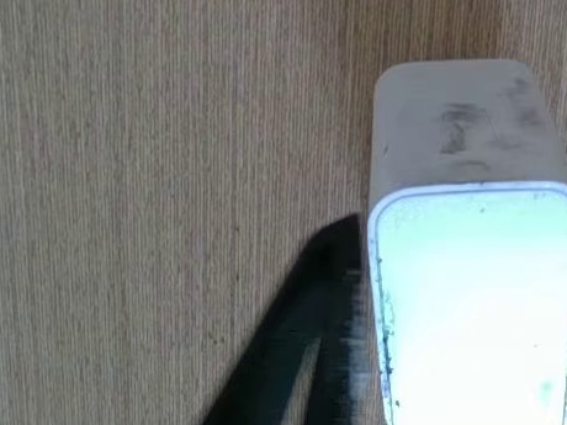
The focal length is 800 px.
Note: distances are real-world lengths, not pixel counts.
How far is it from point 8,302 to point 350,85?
95mm

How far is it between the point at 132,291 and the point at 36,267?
22 millimetres

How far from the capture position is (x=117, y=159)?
0.194 m

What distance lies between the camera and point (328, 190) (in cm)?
18.8

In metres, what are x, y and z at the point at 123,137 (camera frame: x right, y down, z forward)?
(-0.034, -0.016, 0.193)

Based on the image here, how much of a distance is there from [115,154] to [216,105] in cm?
2.6

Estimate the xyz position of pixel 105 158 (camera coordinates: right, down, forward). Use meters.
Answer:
(-0.039, -0.012, 0.194)

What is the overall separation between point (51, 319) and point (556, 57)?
5.17 inches

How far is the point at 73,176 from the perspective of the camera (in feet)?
0.644

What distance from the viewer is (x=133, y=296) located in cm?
19.9

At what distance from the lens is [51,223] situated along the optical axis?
19.9cm

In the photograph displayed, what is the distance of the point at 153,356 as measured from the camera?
200 millimetres

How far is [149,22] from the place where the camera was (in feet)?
0.610

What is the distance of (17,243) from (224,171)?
0.051m

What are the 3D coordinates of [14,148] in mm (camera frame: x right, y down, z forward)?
(-58, -14, 197)

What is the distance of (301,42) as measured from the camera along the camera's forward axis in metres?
0.181

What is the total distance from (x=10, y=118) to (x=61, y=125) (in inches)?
0.43

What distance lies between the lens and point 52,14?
0.618ft
